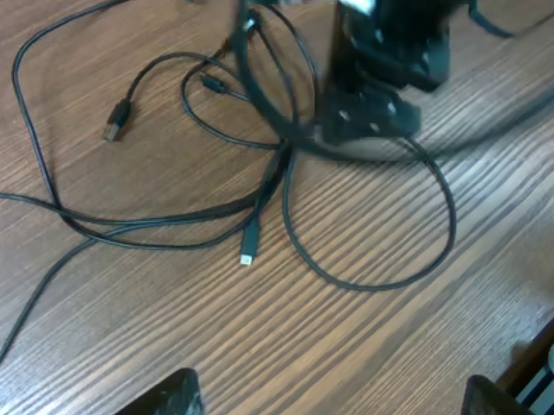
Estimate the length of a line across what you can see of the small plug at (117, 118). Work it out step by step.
Real size ≈ 3.4 cm
Endpoints: (107, 140), (127, 100)
Size in the image = sqrt((127 - 107)^2 + (140 - 100)^2) = 45 px
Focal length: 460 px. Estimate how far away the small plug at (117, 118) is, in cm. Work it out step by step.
Distance from the camera = focal length * real size / size in the image = 460 * 3.4 / 45 = 34.8 cm
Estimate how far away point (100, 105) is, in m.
0.348
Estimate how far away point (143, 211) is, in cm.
33.8
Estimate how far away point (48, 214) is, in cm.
32.3
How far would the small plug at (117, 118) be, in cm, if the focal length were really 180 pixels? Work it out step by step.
Distance from the camera = focal length * real size / size in the image = 180 * 3.4 / 45 = 13.6 cm
